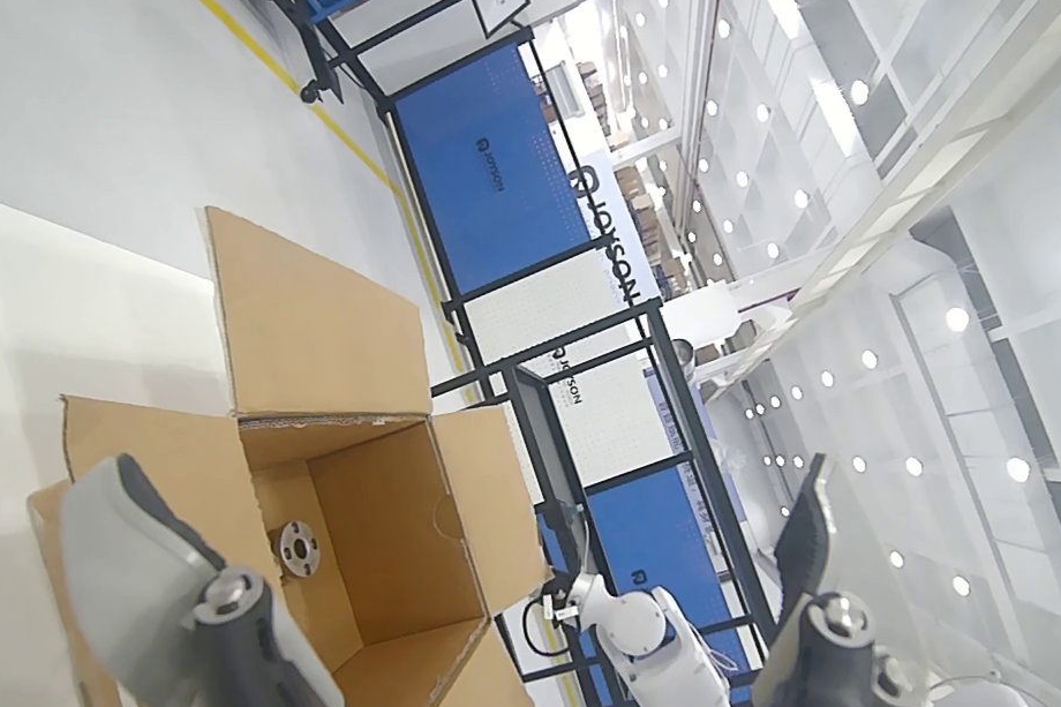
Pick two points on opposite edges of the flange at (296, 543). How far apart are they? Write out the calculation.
Actual size: about 5.8 cm
Endpoints: (290, 521), (307, 577)
Size in pixels = sqrt((307 - 290)^2 + (577 - 521)^2) = 59 px
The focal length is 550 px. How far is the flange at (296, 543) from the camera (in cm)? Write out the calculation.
Distance from the camera = focal length * actual size / size in pixels = 550 * 5.8 / 59 = 54.1 cm
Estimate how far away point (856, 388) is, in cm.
575.0
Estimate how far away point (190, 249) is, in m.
1.47
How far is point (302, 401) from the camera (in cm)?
35.8
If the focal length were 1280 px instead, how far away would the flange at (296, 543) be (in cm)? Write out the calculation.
Distance from the camera = focal length * actual size / size in pixels = 1280 * 5.8 / 59 = 125.8 cm
